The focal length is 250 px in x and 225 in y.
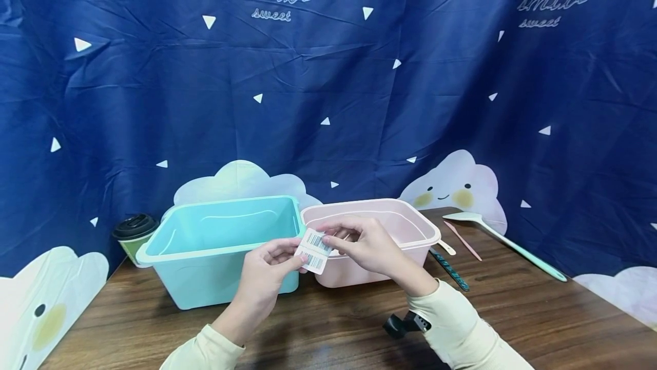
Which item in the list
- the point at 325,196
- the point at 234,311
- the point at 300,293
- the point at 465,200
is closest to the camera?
the point at 234,311

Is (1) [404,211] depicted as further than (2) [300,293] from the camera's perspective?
Yes

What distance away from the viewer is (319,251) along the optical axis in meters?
0.38

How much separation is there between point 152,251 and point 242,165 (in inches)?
10.96

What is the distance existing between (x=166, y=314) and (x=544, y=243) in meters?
0.85

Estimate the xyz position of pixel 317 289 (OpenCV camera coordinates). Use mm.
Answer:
(-12, 256, 539)

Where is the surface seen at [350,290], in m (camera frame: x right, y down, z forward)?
(0.061, 0.254, 0.529)

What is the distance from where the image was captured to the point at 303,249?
0.37 meters

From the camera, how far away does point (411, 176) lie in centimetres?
71.3

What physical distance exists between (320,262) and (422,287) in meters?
0.14

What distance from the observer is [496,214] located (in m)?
0.71

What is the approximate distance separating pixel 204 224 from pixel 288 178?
0.806 ft

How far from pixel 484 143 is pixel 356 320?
2.022ft

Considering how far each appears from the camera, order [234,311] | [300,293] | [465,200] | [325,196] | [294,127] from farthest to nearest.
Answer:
1. [465,200]
2. [325,196]
3. [294,127]
4. [300,293]
5. [234,311]

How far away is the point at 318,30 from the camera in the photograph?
51.2 centimetres

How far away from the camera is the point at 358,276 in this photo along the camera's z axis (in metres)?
0.51

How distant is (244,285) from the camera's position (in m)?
0.32

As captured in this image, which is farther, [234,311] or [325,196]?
[325,196]

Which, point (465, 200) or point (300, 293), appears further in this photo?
point (465, 200)

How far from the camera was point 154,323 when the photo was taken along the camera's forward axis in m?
0.47

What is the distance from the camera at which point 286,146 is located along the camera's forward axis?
63.8cm

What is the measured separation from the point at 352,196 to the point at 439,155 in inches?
11.08

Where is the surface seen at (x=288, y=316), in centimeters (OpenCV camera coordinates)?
(-6.4, 27.3, 45.9)
